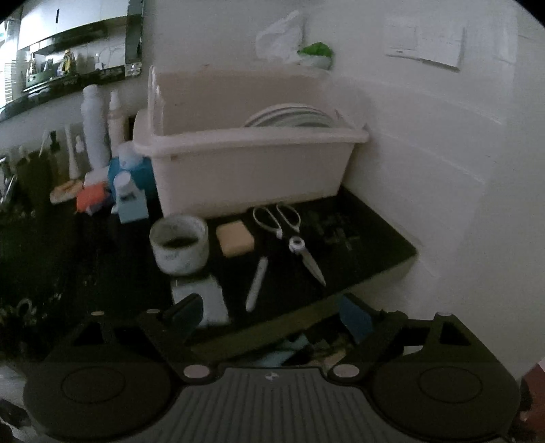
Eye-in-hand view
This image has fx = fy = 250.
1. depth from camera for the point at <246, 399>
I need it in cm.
about 5.0 cm
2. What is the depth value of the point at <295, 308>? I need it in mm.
about 312 mm
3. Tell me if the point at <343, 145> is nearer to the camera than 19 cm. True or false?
false
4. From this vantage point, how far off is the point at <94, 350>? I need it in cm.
about 5.7 cm
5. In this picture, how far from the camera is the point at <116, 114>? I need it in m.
about 0.420 m
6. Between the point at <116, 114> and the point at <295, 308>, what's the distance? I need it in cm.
about 52.1 cm
